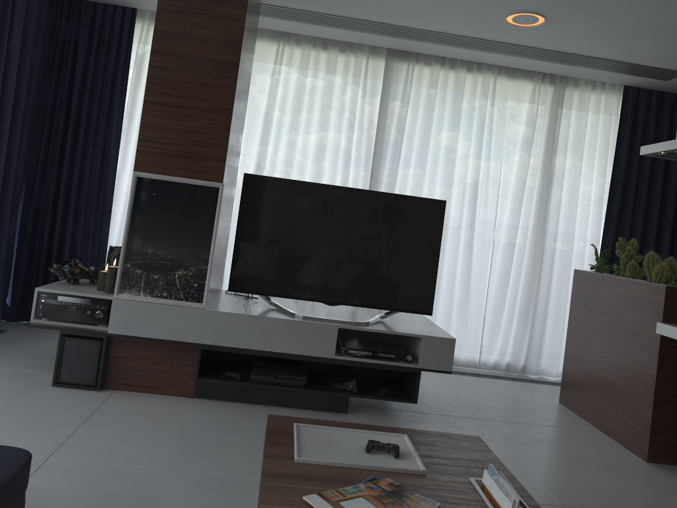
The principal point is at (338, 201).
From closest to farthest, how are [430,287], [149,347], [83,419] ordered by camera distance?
[83,419] → [149,347] → [430,287]

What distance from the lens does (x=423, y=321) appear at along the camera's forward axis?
3.84 metres

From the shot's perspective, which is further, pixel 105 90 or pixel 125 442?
pixel 105 90

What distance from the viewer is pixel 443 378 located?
4.45m

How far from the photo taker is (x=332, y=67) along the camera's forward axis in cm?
485

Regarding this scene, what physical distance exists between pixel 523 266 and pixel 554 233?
15.1 inches

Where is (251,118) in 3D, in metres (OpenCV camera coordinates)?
(-0.71, -0.68, 4.80)

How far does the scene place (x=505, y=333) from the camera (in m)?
4.92

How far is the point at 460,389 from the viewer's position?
4.20 metres

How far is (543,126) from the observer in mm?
5018

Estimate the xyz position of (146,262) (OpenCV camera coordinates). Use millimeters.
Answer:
(-1056, 336, 3210)

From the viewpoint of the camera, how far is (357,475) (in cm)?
171

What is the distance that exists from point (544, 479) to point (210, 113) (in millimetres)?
2530

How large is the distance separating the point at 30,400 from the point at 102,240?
6.11ft

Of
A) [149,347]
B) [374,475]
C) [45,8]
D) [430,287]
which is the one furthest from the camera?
[45,8]

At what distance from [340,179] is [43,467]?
10.3 ft

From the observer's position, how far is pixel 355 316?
144 inches

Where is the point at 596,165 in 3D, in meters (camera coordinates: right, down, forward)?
(2.23, -0.32, 5.06)

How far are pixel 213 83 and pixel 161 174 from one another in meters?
0.59

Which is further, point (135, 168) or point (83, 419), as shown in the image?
point (135, 168)

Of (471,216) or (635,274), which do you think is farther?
(471,216)

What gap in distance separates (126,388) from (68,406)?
1.23 feet

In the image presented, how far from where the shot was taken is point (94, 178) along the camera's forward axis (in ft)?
15.0
